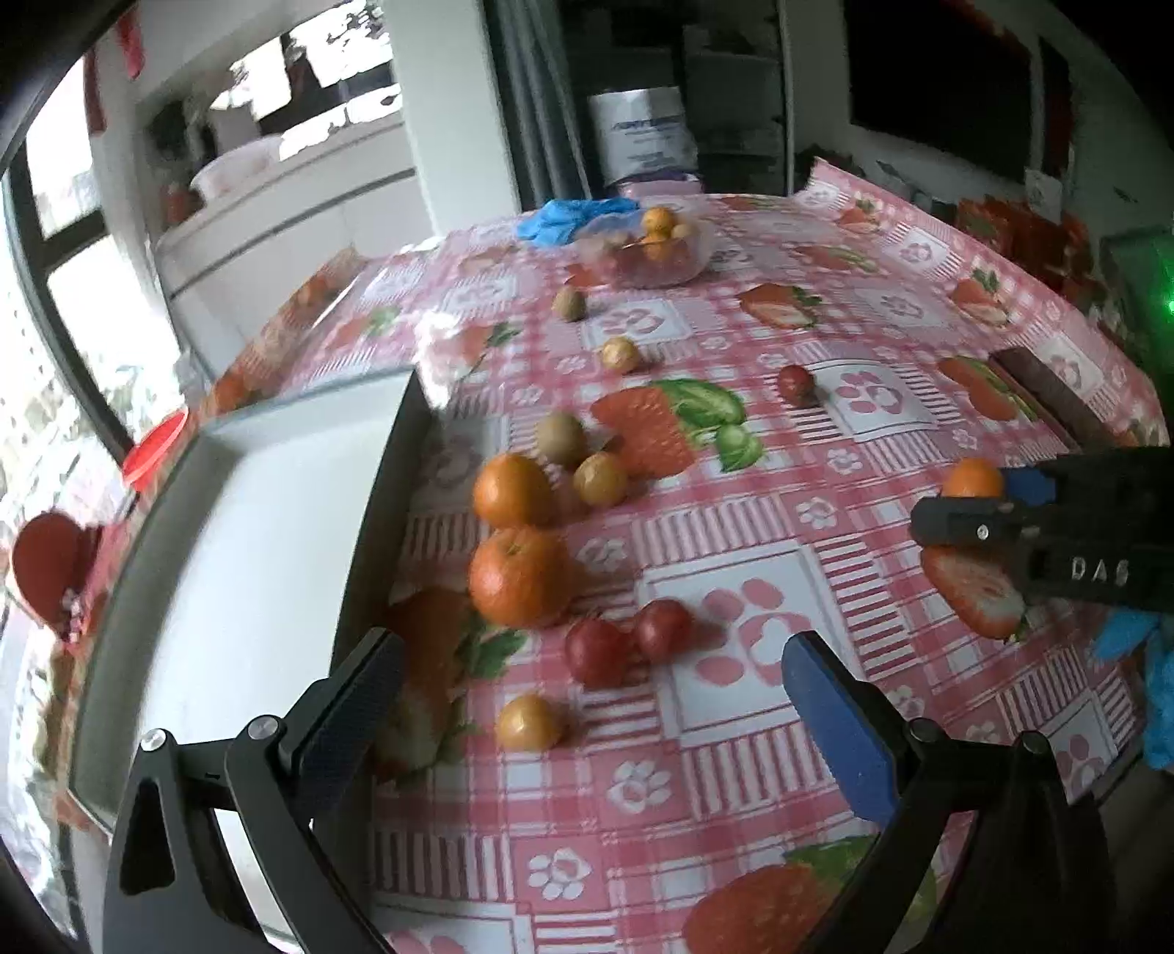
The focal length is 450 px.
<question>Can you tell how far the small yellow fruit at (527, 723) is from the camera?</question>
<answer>Approximately 13.1 cm.</answer>
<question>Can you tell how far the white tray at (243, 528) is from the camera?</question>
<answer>Approximately 22.4 cm.</answer>
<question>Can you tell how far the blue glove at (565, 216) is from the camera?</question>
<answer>Approximately 48.7 cm.</answer>
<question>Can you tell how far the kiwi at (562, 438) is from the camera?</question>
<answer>Approximately 21.1 cm.</answer>
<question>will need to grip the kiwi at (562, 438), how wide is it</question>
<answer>My estimate is 2.5 cm.</answer>
